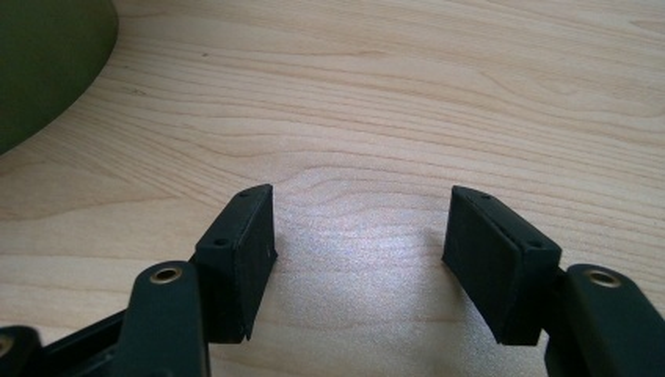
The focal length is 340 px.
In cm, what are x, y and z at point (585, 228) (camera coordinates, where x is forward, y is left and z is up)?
(11.4, -8.5, -1.4)

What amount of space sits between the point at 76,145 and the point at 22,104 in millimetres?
22

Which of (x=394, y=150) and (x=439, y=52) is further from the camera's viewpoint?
(x=439, y=52)

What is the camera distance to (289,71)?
0.15m

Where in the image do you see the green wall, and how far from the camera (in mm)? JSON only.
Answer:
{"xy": [47, 63], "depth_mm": 127}

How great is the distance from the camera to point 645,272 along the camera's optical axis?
0.349 feet

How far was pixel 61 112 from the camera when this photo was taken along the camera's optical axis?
138 mm

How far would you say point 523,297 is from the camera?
67 mm

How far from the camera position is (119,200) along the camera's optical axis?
0.386ft

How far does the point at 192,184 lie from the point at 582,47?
18.5cm

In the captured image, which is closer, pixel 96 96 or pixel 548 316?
pixel 548 316

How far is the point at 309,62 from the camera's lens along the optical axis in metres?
0.15

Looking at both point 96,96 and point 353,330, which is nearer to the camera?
point 353,330

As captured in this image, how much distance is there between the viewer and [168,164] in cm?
12.6

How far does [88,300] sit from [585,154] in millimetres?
178

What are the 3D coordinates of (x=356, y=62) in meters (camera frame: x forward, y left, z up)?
(0.153, -0.011, 0.057)

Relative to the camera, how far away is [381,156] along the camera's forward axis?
0.418 feet

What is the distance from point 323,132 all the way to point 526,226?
0.267 feet
